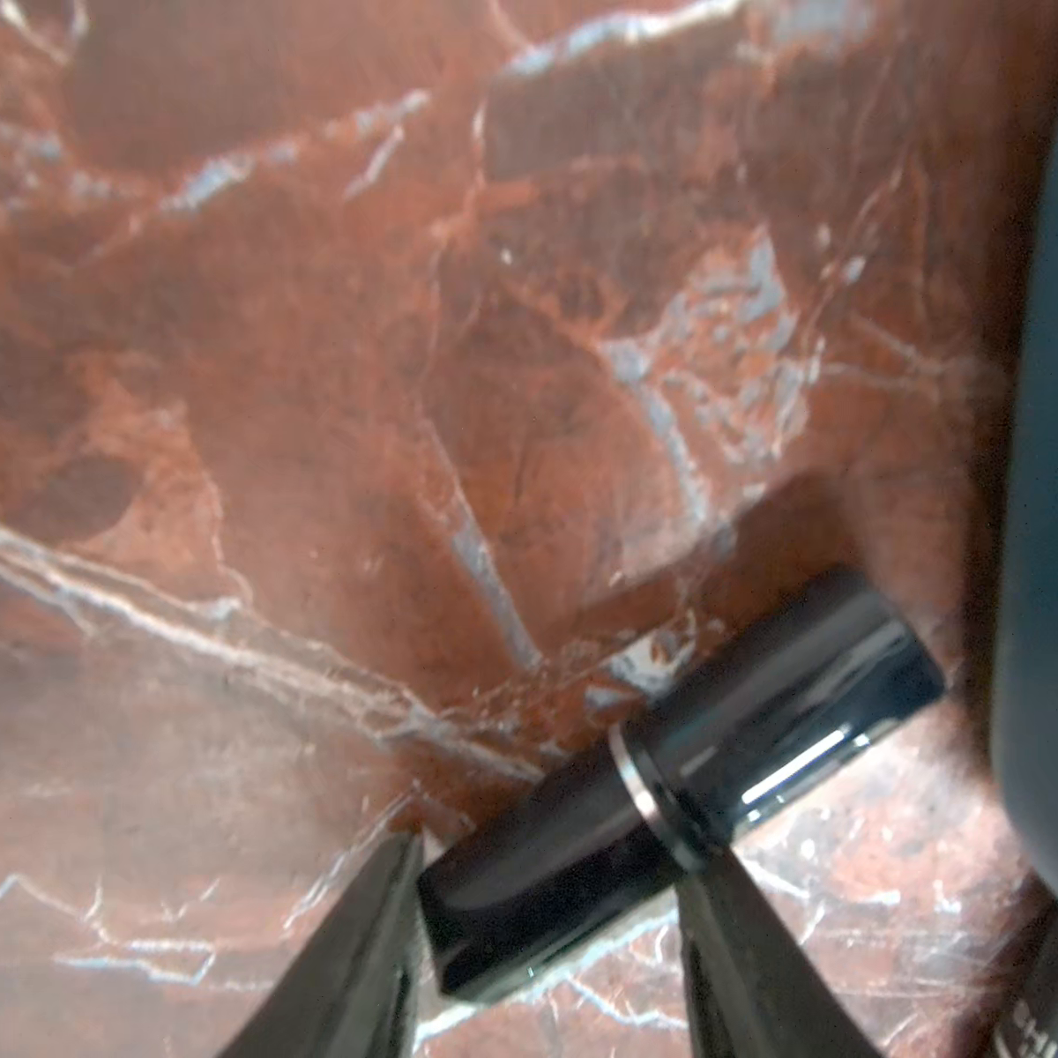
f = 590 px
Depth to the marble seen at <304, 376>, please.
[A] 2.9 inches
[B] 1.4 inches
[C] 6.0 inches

A

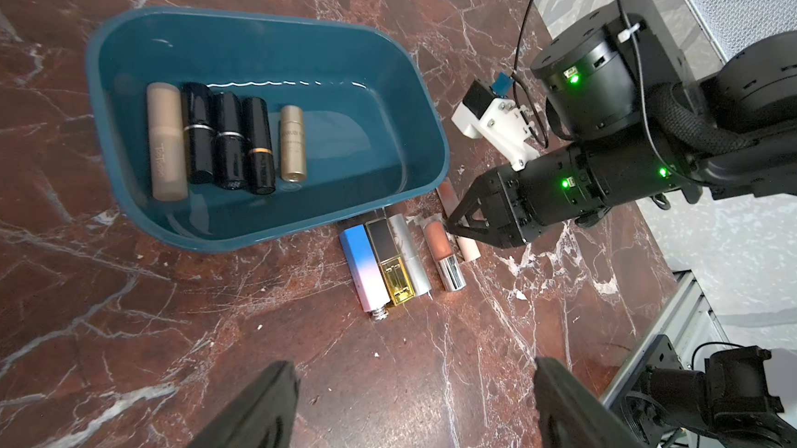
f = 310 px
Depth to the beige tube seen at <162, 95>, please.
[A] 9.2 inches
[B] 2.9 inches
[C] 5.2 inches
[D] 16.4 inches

A

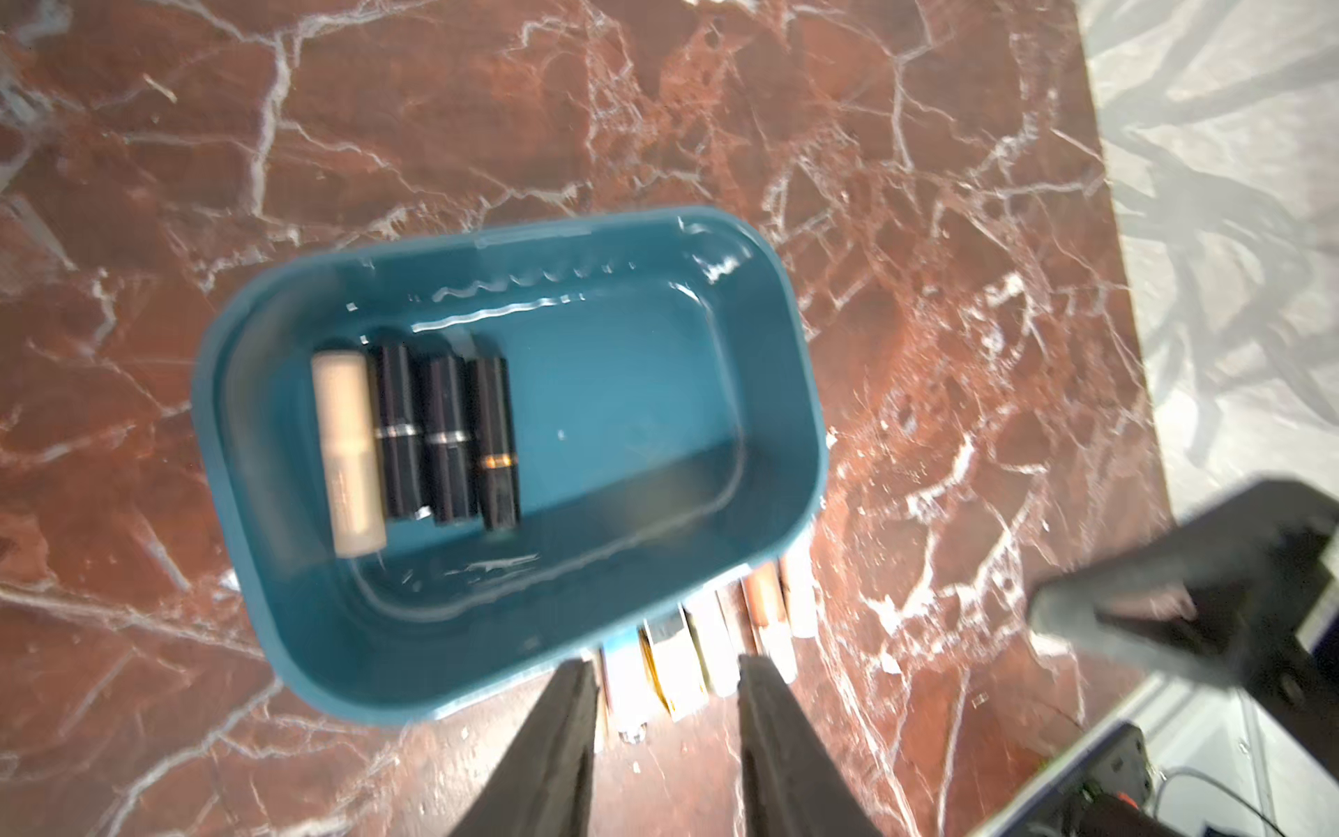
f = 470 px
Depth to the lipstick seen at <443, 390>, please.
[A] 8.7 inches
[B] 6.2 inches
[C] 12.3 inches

A

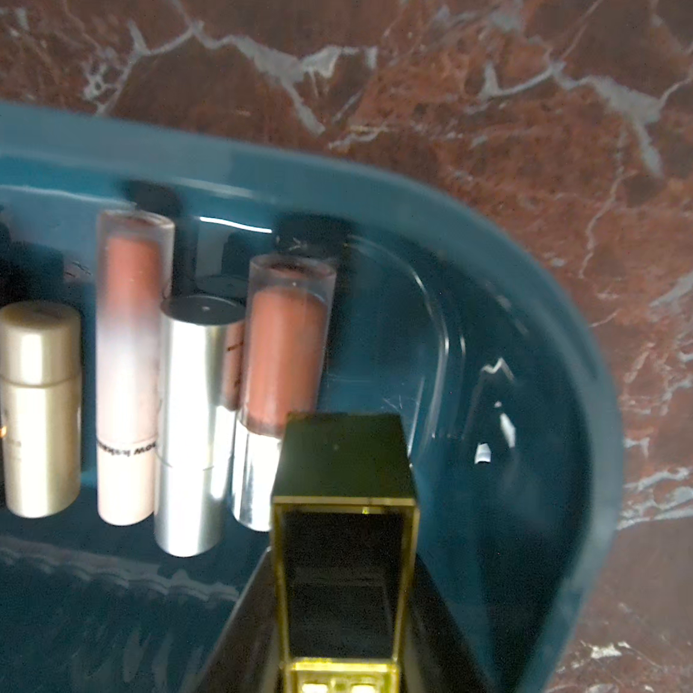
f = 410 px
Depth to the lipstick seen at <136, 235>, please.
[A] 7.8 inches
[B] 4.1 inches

B

